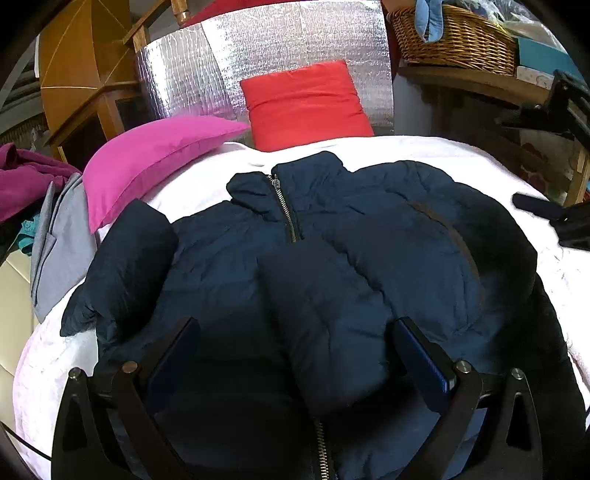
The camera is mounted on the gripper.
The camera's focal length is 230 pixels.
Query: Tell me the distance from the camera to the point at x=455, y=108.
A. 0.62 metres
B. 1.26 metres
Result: A
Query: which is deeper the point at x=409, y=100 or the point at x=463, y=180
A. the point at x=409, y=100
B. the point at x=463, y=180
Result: A
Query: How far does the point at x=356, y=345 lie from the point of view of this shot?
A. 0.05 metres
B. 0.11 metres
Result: B
